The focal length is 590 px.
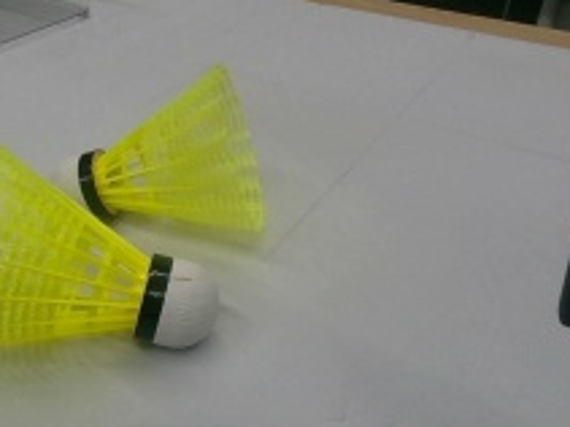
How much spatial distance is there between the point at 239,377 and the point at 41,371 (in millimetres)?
59

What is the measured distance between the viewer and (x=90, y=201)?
21.3cm

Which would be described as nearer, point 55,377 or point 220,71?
point 55,377

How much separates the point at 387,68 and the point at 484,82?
0.183 ft

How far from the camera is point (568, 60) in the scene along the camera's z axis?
382mm

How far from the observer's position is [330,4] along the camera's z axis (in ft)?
1.508

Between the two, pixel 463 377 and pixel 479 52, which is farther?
pixel 479 52

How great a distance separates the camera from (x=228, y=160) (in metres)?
0.204

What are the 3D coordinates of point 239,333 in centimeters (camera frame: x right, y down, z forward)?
(-1.5, 3.8, 18.8)

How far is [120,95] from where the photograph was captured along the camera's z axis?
1.043ft

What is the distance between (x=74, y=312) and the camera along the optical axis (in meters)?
0.164

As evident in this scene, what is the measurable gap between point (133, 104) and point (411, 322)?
0.631 ft

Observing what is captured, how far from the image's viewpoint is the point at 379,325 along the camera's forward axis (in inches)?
7.70

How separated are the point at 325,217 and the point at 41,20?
0.898ft

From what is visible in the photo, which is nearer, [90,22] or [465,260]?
[465,260]

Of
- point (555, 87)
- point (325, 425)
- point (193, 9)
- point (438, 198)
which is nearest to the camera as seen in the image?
point (325, 425)

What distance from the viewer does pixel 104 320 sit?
0.542 ft

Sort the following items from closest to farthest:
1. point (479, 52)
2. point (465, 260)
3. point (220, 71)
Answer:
point (220, 71)
point (465, 260)
point (479, 52)

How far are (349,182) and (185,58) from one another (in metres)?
0.160

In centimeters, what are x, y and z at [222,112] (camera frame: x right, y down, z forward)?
(-2.2, -3.5, 20.0)

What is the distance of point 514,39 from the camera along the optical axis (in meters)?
0.410

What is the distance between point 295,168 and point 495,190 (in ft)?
0.282

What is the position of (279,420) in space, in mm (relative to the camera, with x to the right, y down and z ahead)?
(-2, 57, 165)
